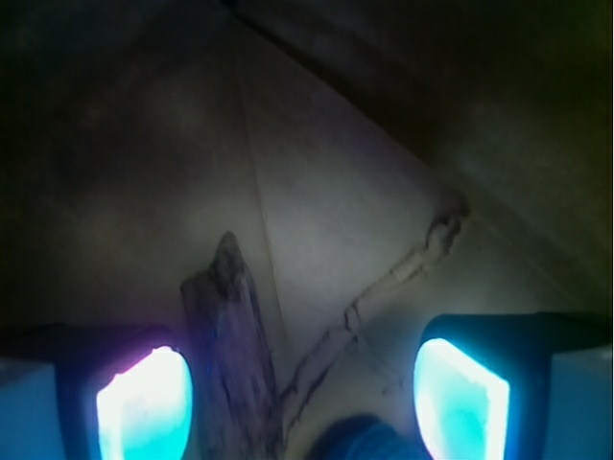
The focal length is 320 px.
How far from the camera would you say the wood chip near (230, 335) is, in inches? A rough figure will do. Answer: 4 in
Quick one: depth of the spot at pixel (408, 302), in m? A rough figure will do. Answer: 0.11 m
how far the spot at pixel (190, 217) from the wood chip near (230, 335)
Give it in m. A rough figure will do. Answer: 0.04 m
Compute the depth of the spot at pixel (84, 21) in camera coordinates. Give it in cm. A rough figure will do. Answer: 9 cm
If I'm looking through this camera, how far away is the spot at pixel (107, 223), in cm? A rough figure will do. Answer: 9 cm
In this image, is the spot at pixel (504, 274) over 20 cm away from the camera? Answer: no
